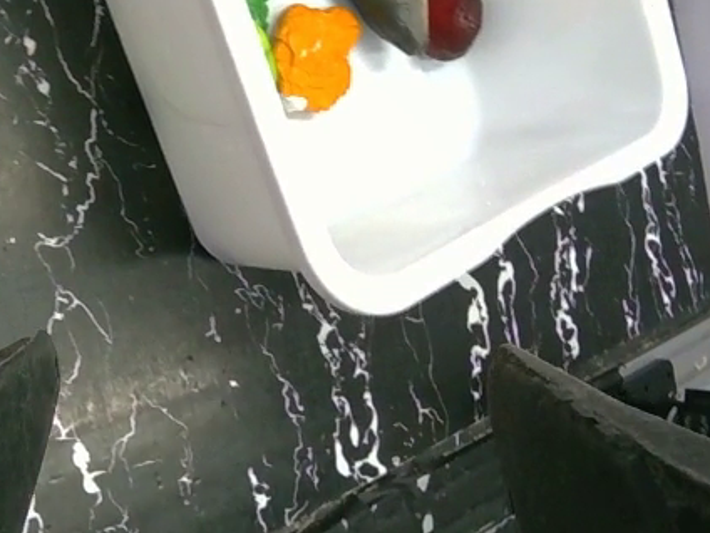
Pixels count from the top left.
From the lens, pixel (332,104) is about 45.3cm away.
For pixel (84,170) versus pixel (565,99), closer to the camera is pixel (84,170).
Seen from the camera, pixel (329,342) lies at a depth of 47.1cm.
The distance between the lens and pixel (49,156) is 35.9cm.
Relative to the camera, pixel (598,354) sits at a depth of 65.9cm.
In this image, the depth of pixel (151,208) is roughly 39.5cm.
The distance from pixel (332,104) to pixel (329,342) is 15.1cm.
